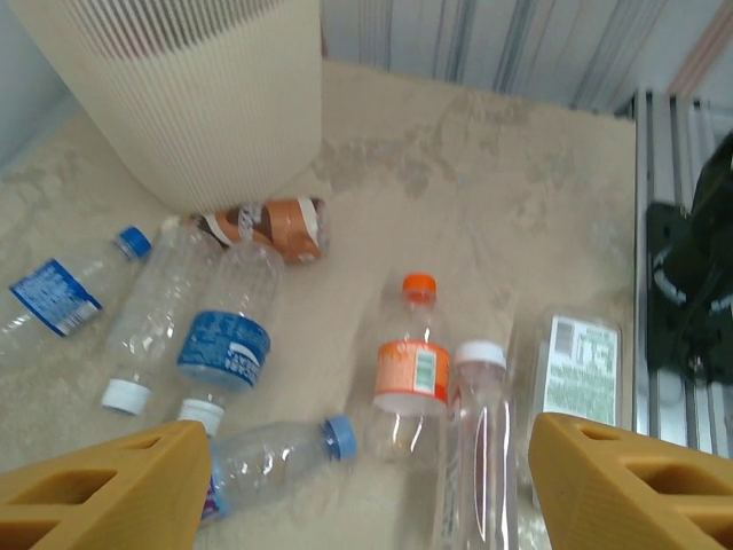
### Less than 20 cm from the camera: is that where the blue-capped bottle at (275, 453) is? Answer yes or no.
No

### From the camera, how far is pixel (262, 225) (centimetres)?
40.7 cm

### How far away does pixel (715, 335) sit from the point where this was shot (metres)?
0.393 m

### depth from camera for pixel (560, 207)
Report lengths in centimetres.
49.3 cm

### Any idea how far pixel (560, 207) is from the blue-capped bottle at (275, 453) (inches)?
15.3 in

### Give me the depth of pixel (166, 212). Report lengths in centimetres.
48.8 cm

